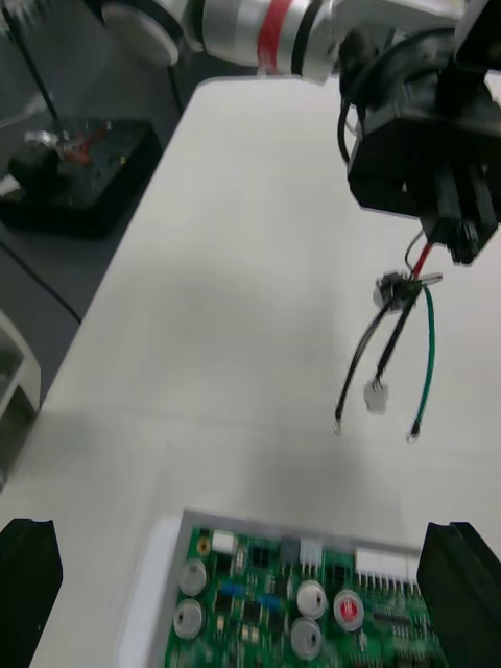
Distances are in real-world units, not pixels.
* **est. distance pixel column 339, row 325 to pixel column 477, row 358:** 0.173 meters
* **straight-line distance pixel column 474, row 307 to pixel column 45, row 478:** 0.584 meters
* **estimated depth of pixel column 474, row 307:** 0.550 meters
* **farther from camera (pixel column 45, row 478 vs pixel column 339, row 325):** pixel column 339, row 325
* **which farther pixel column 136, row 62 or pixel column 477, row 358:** pixel column 136, row 62
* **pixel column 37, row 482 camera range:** 0.473 meters
